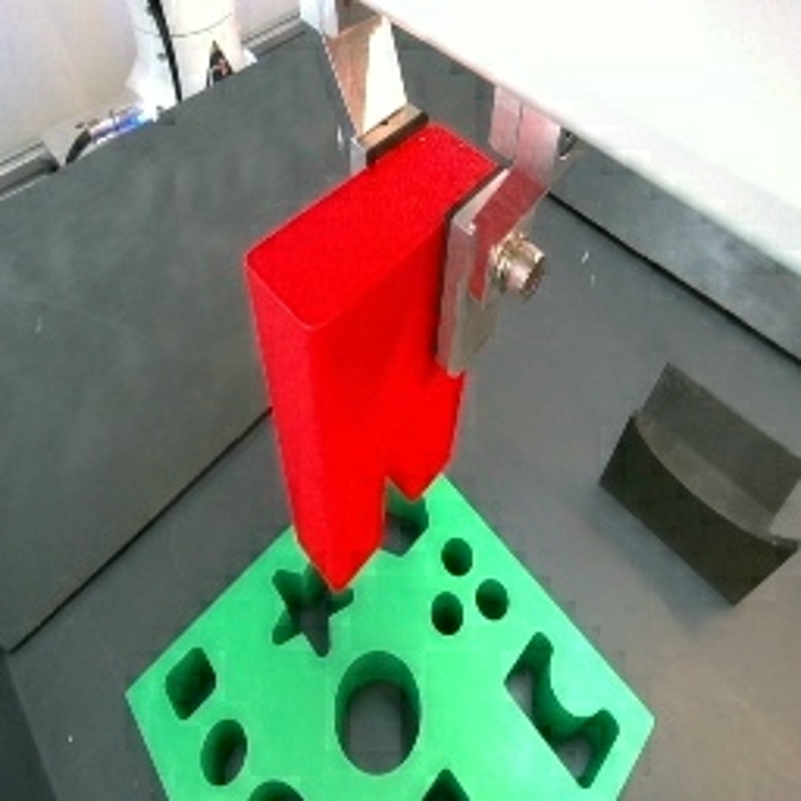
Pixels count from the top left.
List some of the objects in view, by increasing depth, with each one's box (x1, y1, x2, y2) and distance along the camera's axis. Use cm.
- green shape sorting board: [128, 479, 654, 801]; 29.8 cm
- black curved block: [601, 366, 801, 604]; 41.0 cm

